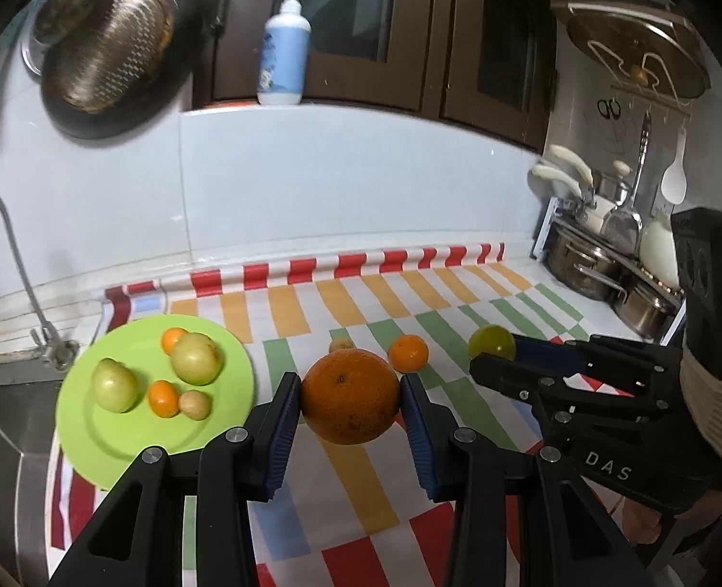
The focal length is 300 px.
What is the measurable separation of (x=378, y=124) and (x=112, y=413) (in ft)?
1.519

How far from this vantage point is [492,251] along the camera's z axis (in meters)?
0.560

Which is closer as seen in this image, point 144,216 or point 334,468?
point 334,468

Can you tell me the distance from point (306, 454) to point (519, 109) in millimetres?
738

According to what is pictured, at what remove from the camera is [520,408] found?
0.265 meters

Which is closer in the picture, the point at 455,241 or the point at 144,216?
the point at 144,216

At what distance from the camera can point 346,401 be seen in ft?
0.328

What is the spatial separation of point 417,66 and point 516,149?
248 millimetres

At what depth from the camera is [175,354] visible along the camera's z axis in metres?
0.220

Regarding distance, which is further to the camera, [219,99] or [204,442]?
[219,99]

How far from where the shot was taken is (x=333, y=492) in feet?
0.599

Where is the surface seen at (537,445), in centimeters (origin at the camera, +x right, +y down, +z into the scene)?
(17.7, 14.7, 22.4)

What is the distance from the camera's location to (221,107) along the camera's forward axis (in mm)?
279

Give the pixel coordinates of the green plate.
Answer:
(114,449)

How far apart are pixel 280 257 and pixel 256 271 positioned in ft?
0.138

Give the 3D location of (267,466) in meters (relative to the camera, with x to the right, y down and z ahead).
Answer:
(-0.024, 0.045, 0.065)

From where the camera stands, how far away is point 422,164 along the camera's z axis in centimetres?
42.0

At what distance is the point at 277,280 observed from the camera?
1.329 feet
